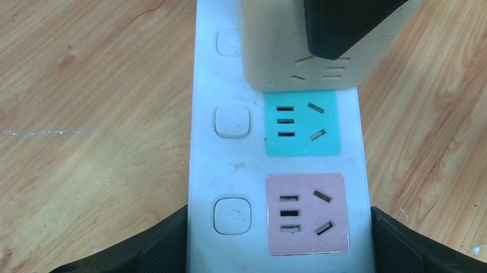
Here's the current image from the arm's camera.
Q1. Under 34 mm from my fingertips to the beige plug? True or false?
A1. False

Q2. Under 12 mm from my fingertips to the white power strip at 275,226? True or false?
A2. False

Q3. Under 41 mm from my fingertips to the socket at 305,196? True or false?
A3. True

